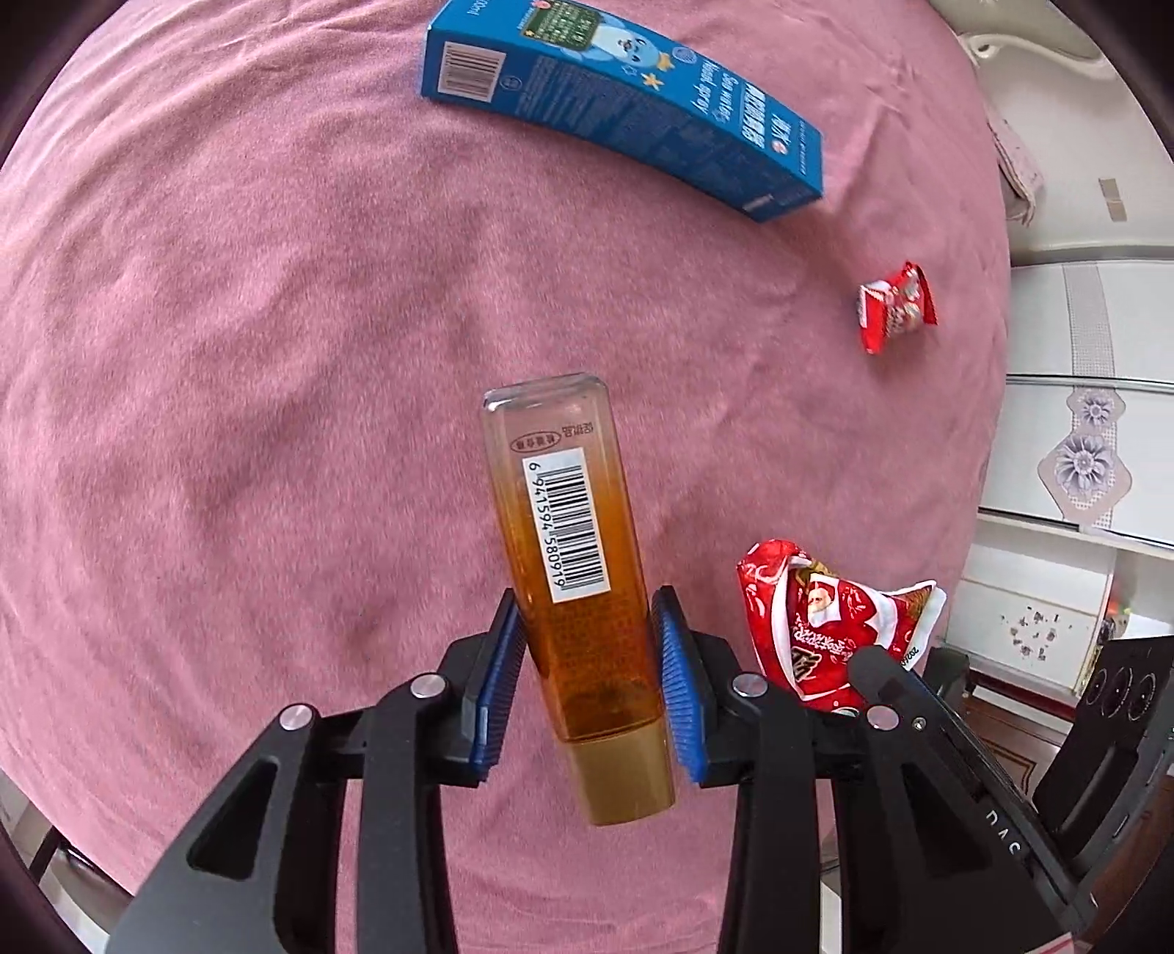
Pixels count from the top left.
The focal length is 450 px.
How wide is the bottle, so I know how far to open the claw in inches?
1.1 inches
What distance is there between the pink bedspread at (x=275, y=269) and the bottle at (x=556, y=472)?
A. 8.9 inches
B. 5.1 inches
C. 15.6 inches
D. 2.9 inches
B. 5.1 inches
